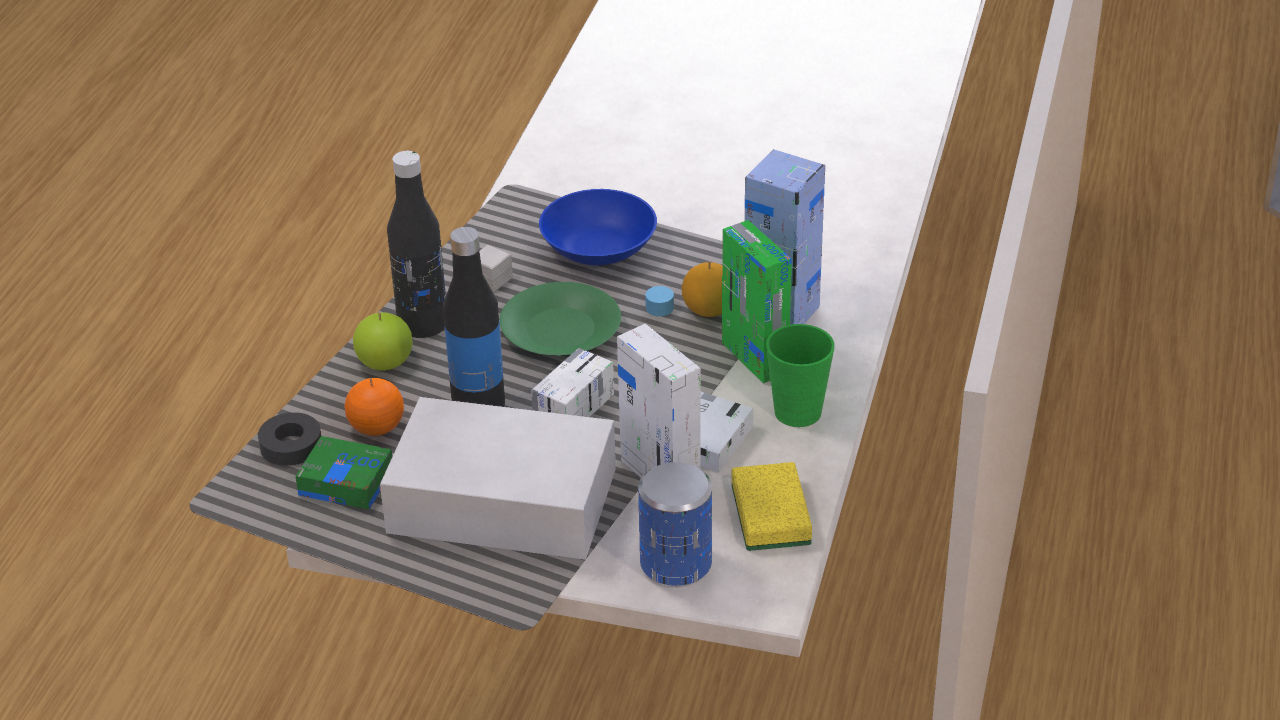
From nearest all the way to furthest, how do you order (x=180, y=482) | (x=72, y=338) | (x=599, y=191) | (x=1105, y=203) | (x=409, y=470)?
(x=409, y=470), (x=599, y=191), (x=180, y=482), (x=72, y=338), (x=1105, y=203)

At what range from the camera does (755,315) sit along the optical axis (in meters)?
2.411

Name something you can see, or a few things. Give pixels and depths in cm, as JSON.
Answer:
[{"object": "bottle", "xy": [415, 252], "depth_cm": 245.5}]

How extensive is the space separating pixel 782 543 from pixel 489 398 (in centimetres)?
38.3

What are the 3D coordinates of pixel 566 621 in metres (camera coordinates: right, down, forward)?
(-0.102, 0.364, 3.003)

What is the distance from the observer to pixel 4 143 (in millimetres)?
4004

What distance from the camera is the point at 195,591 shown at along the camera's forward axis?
10.049 ft

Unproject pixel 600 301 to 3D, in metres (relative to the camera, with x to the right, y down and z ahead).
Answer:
(-0.047, -0.069, 2.557)

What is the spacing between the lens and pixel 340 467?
230.8cm

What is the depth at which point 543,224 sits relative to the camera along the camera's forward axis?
2.649 m

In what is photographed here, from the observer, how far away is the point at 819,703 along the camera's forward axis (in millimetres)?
2874

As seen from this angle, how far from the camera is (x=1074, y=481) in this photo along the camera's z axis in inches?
126.46

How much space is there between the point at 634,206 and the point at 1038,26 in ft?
6.026

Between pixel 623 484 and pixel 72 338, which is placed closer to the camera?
pixel 623 484

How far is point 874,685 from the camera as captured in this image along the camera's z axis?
289.8cm

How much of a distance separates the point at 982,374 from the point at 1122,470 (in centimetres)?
140.1

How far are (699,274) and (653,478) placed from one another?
0.422 metres

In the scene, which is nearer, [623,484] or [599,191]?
[623,484]
